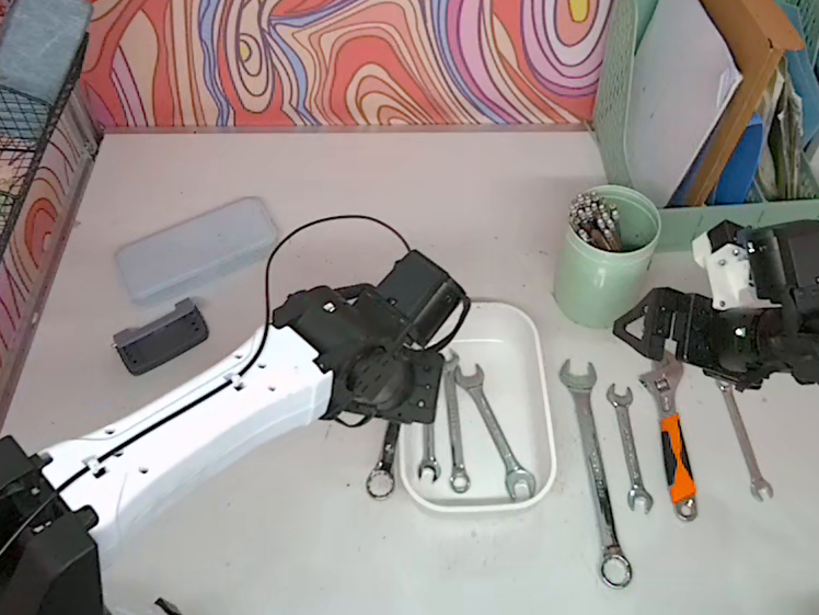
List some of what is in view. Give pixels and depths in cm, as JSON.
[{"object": "long chrome combination wrench", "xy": [615, 568], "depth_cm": 82.9}, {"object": "thin chrome wrench", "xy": [758, 486], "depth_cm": 88.1}, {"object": "small chrome open wrench", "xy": [639, 496], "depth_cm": 87.8}, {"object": "orange handled adjustable wrench", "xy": [676, 452], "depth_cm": 89.7}, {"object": "small grey plastic box", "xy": [139, 348], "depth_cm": 96.1}, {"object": "green ceramic pen cup", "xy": [604, 266], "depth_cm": 93.6}]
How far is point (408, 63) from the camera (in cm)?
117.7
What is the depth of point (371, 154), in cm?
125.9
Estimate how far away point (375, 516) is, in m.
0.877
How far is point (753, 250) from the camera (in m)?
0.671
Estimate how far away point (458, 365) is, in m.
0.971
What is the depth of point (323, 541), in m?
0.865
